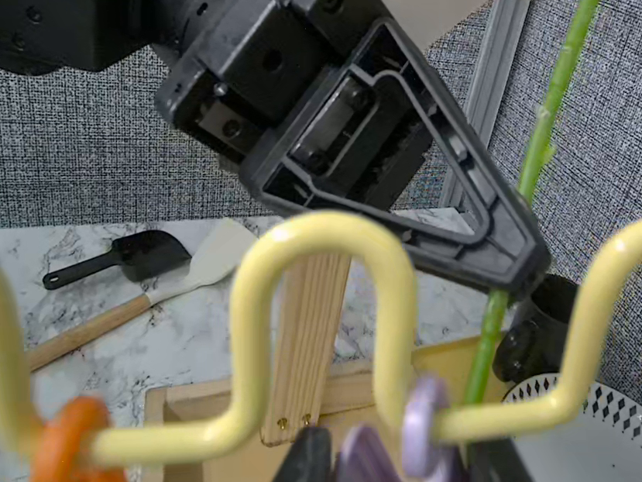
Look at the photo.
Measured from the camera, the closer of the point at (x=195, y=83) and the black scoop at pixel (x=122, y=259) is the point at (x=195, y=83).
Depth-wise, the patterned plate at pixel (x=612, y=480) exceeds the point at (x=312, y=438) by 399 mm.
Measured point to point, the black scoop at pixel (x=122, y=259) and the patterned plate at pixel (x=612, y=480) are 561 mm apart.
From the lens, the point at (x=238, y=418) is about 95 mm away.
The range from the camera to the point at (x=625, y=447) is 512 mm.
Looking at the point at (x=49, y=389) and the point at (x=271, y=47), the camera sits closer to the point at (x=271, y=47).
